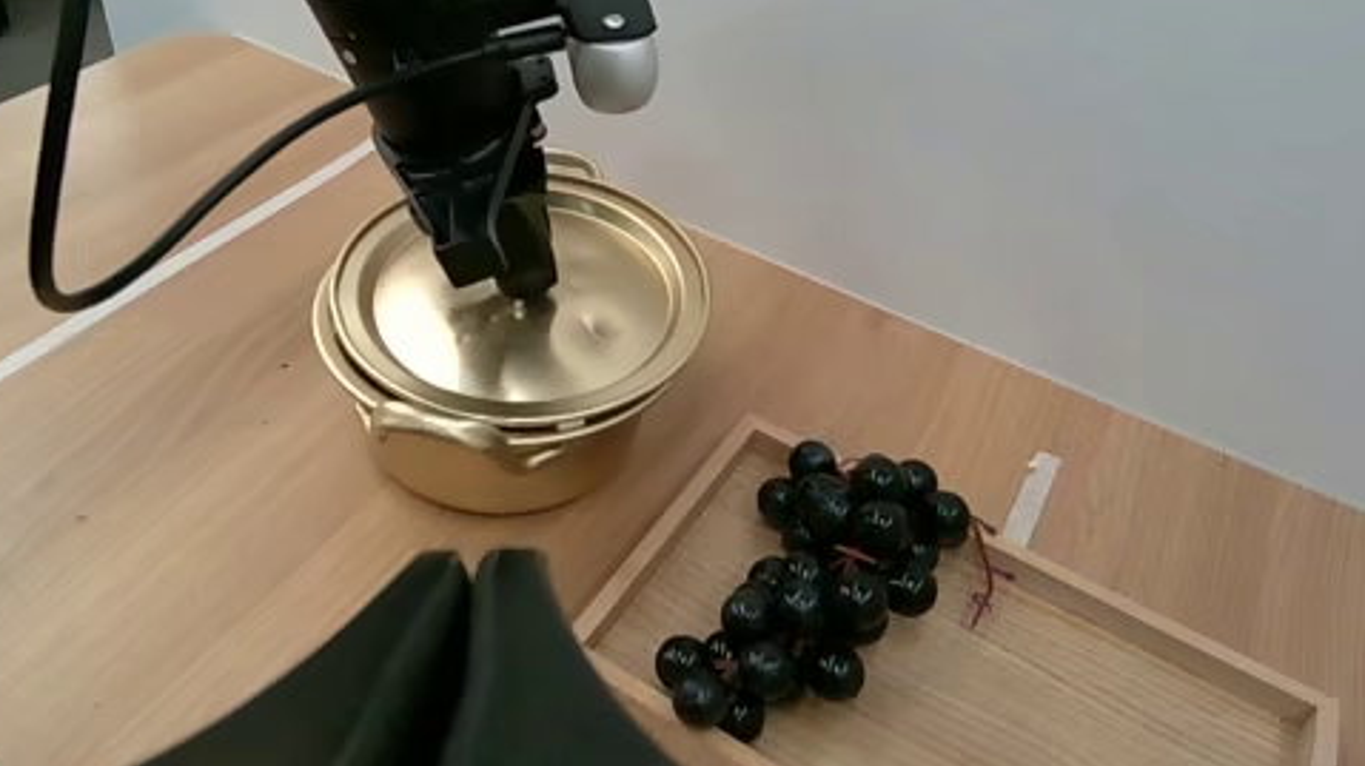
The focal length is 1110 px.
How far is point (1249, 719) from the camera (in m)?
0.430
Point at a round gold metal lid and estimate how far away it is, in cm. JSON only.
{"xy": [579, 351], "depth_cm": 47.4}
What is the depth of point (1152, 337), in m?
0.555
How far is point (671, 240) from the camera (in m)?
0.526
